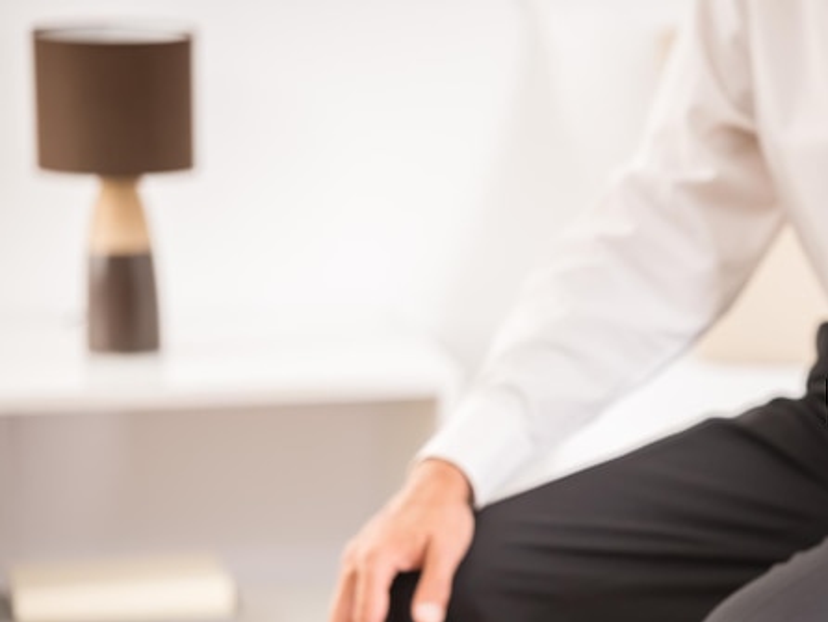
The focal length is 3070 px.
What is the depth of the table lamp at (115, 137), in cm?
363.8
